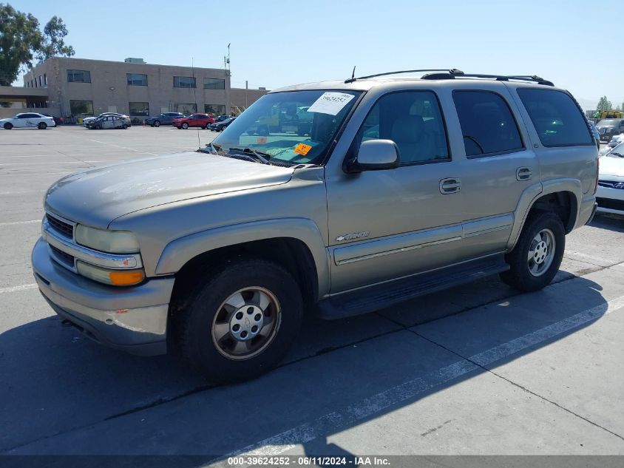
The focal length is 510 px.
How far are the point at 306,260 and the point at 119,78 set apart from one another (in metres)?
65.8

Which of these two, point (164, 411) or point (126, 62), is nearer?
point (164, 411)

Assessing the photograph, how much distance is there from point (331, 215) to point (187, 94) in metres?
68.9

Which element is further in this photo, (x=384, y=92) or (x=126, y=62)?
(x=126, y=62)

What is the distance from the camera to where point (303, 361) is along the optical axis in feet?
12.1

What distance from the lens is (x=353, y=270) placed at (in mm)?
3660

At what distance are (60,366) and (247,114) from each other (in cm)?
257

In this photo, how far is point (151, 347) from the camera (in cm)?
297

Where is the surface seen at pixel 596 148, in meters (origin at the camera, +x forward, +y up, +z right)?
(5.51, 0.93, 3.09)

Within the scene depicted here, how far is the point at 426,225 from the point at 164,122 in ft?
190

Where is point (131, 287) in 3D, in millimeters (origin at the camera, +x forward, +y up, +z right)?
(2858, -300, -1015)

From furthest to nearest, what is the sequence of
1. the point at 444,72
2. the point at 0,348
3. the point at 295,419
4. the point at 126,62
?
the point at 126,62 > the point at 444,72 > the point at 0,348 > the point at 295,419

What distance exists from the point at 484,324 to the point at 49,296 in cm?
342

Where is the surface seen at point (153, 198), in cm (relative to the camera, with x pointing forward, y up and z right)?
(298, 21, -93)

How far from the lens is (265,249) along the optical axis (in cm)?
351

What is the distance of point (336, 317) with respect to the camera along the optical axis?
11.6 feet

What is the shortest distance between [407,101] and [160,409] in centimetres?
286

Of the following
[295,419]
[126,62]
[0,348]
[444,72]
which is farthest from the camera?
[126,62]

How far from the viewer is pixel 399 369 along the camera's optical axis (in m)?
3.61

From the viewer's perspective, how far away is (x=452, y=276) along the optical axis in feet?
14.2

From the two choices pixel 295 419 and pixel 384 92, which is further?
pixel 384 92

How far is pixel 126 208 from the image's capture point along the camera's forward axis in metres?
2.89

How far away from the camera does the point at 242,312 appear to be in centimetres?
325
